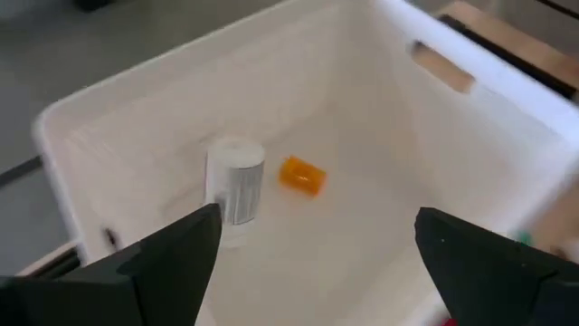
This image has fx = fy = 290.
(1) What distance separates point column 355, row 116 from the camera?
(a) 44 centimeters
(b) 22 centimeters
(c) 31 centimeters
(d) 16 centimeters
Solution: (a) 44 centimeters
(2) Report the depth value at point column 328, row 222.
(a) 23 centimeters
(b) 37 centimeters
Solution: (b) 37 centimeters
(3) Depth estimate for point column 311, row 216, please.
(a) 12 centimeters
(b) 37 centimeters
(c) 22 centimeters
(d) 7 centimeters
Solution: (b) 37 centimeters
(4) Depth to point column 166, row 238, please.
(a) 14 centimeters
(b) 8 centimeters
Solution: (b) 8 centimeters
(5) Which is farther out, point column 338, row 108 or point column 463, row 121?
(a) point column 338, row 108
(b) point column 463, row 121
Solution: (a) point column 338, row 108
(6) Find the distance between point column 467, row 100 and the camera.
(a) 43 centimeters
(b) 12 centimeters
(c) 28 centimeters
(d) 19 centimeters
Solution: (c) 28 centimeters
(7) Measure point column 467, row 100 to point column 166, row 238, straight line.
(a) 30 centimeters
(b) 44 centimeters
(c) 14 centimeters
(d) 21 centimeters
Solution: (a) 30 centimeters
